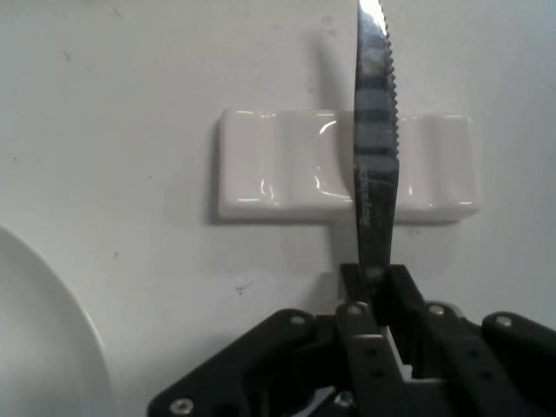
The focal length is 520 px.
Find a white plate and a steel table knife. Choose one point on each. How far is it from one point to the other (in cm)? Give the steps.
White plate: pixel (43, 330), depth ~ 18.8 cm
Steel table knife: pixel (373, 148), depth ~ 18.8 cm
Offset across the image ~ 13.4 cm
Depth offset = 18.8 - 18.8 = 0.0 cm
Distance = sqrt(offset across the image**2 + depth offset**2) = sqrt(13.4**2 + 0.0**2) = 13.4 cm
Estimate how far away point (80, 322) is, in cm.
18.0
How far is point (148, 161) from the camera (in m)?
0.212
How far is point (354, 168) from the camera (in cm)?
19.1
